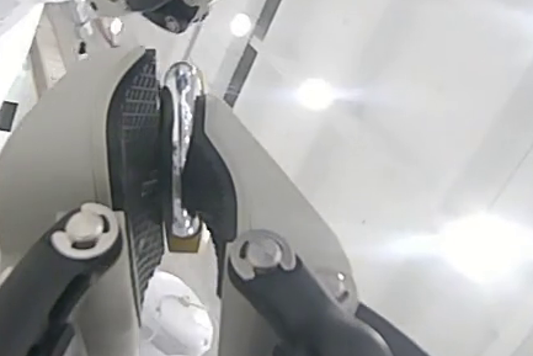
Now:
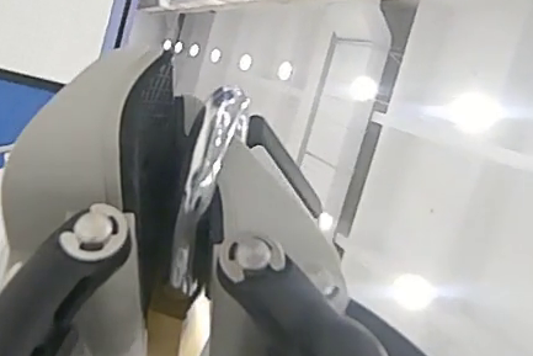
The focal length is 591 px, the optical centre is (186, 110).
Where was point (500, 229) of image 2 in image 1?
[404, 43]
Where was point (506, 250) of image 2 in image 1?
[405, 63]
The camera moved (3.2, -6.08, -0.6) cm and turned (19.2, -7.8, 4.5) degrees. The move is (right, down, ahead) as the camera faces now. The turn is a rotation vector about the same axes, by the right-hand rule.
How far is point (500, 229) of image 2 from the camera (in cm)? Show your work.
Same point in image 1: (404, 43)
Lens distortion: too large to triangulate
Estimated depth ≈ 476.1 cm
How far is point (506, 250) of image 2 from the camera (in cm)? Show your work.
Same point in image 1: (405, 63)
Lens distortion: too large to triangulate
Estimated depth ≈ 469.2 cm
